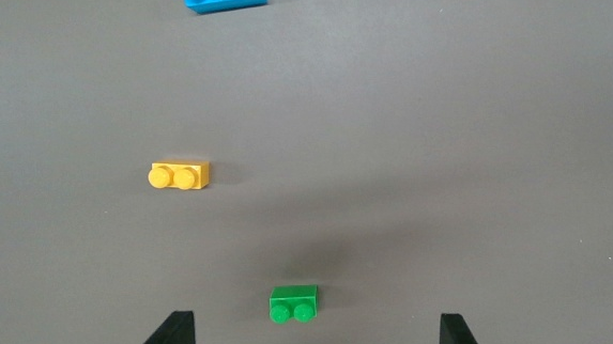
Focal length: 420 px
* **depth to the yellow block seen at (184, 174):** 0.518 m.
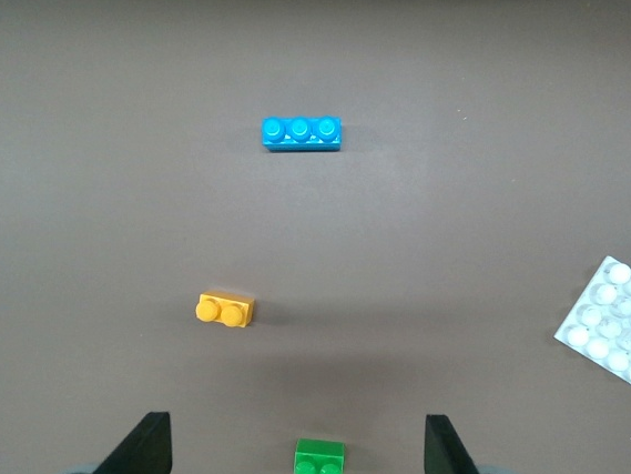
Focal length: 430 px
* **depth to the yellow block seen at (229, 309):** 0.524 m.
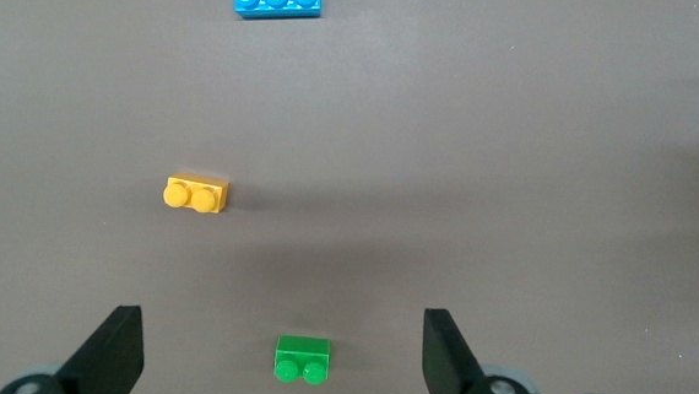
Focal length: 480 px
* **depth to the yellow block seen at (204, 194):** 0.526 m.
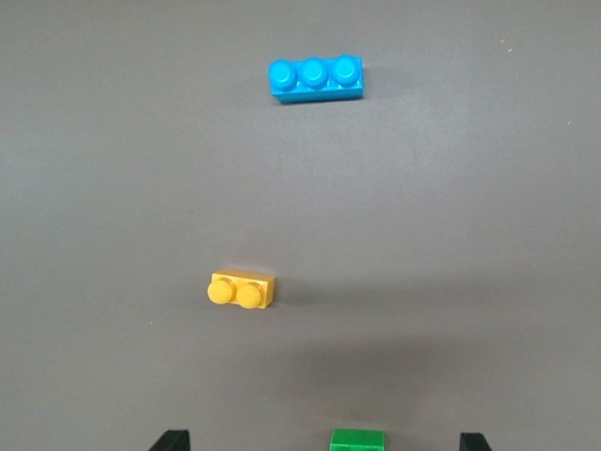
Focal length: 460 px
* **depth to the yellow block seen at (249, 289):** 0.485 m.
